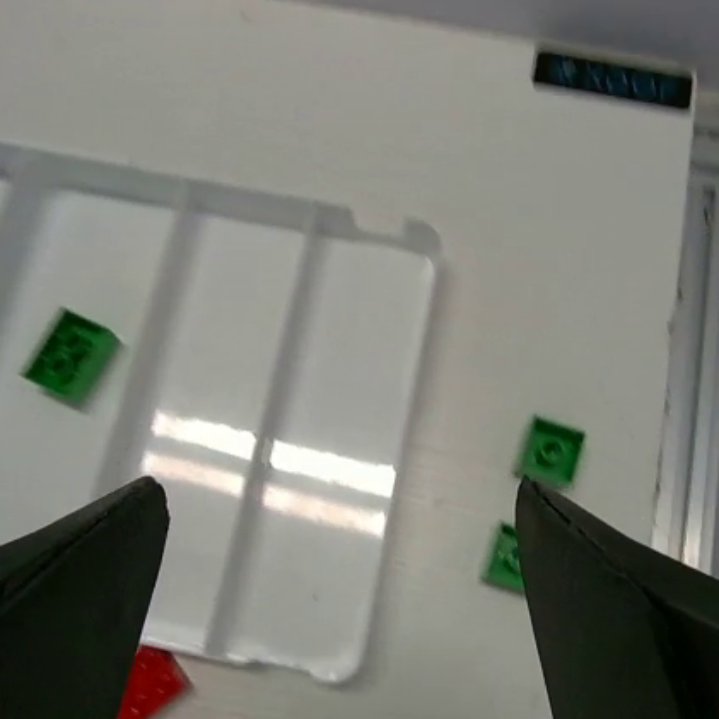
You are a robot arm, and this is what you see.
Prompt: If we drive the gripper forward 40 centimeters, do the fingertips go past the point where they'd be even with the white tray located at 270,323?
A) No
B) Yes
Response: B)

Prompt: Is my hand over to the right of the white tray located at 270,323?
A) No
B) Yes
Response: B)

